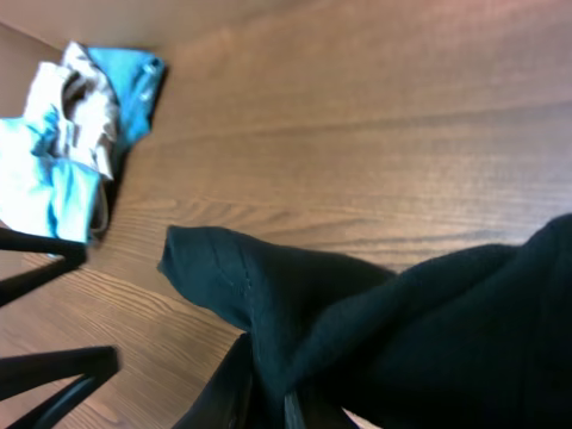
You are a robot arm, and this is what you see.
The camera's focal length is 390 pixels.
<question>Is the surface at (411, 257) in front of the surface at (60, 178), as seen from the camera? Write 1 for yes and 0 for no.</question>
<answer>1</answer>
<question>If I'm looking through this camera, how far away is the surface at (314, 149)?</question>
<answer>approx. 15.4 inches</answer>
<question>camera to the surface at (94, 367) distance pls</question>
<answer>approx. 6.8 inches</answer>
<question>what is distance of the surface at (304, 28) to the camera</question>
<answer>approx. 17.3 inches</answer>
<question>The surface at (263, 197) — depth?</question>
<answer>approx. 16.4 inches</answer>
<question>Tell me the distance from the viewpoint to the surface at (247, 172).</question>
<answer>approx. 17.3 inches</answer>
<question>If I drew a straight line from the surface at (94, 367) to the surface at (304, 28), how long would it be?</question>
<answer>approx. 15.9 inches</answer>
